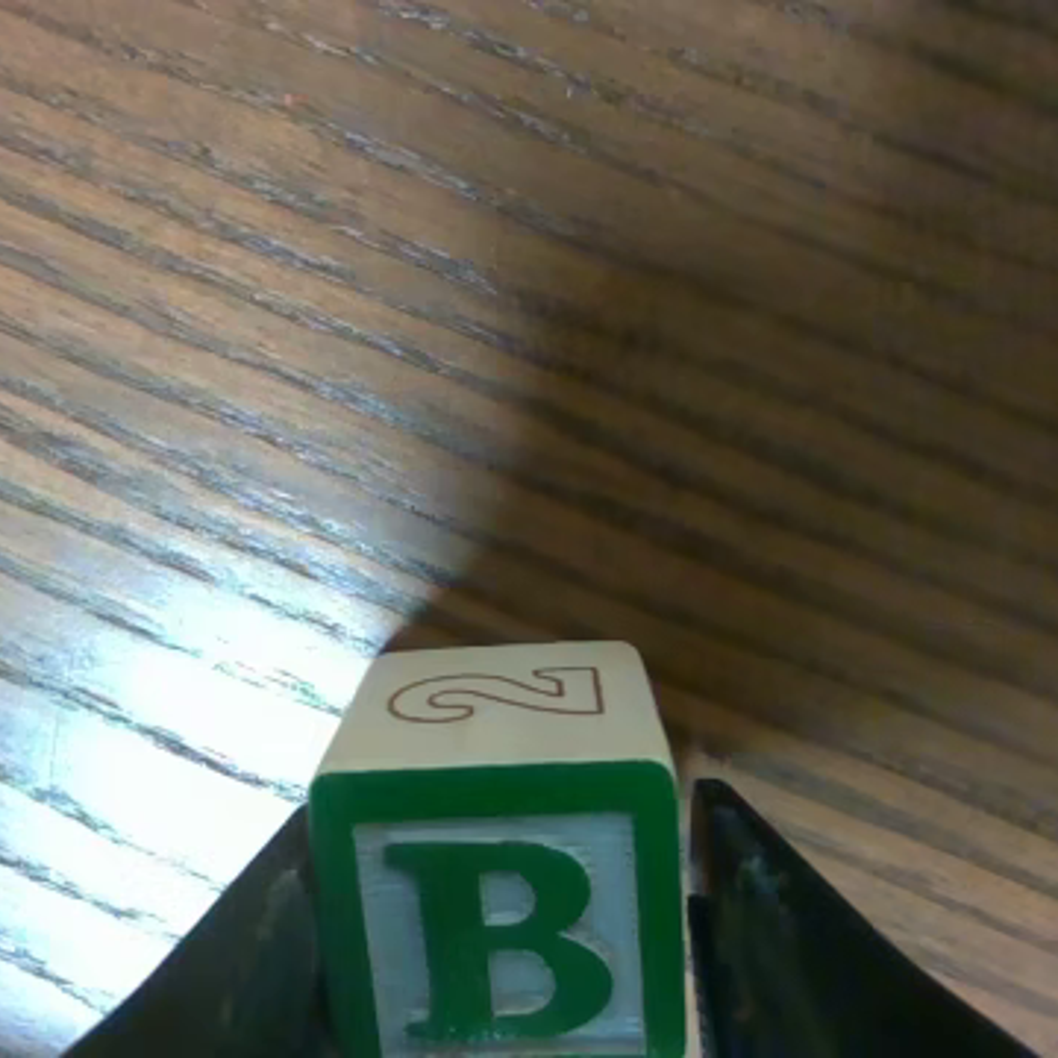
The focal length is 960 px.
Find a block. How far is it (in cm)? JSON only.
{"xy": [492, 803], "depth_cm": 7.7}
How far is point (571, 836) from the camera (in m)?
0.078
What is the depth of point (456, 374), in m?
0.101
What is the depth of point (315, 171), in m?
0.098
